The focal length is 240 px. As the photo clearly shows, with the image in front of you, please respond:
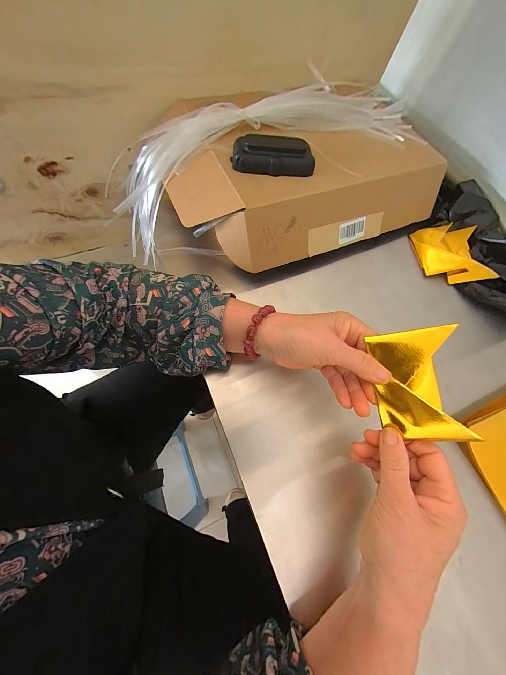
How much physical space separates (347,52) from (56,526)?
2.414ft

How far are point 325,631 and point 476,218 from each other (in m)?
0.59

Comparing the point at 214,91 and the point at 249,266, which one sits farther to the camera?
the point at 214,91

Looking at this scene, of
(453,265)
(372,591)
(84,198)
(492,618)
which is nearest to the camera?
(372,591)

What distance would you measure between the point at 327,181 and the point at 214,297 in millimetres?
234

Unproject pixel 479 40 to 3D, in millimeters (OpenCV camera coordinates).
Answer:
(378, -496, 407)

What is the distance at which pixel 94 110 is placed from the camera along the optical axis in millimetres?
338

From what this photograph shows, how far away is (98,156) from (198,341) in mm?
363

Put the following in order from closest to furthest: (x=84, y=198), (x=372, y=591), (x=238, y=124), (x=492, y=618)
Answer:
(x=372, y=591)
(x=492, y=618)
(x=238, y=124)
(x=84, y=198)

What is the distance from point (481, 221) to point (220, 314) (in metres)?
0.48

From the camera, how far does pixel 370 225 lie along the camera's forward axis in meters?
0.39

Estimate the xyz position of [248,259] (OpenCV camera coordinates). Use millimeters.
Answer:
(-6, -108, 337)

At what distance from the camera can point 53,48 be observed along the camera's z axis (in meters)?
0.29

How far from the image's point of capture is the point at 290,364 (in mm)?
266

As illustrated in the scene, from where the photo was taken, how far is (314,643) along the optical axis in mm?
201

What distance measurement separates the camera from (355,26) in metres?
0.38

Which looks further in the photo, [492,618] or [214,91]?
[214,91]

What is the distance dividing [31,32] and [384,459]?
1.865 ft

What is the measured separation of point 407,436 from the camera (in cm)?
22.0

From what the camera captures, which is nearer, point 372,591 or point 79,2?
point 372,591

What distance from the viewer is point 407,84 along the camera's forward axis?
52.6 cm

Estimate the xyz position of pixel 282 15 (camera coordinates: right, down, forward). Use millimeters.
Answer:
(39, -428, 324)

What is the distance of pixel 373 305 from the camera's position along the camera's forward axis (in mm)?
369
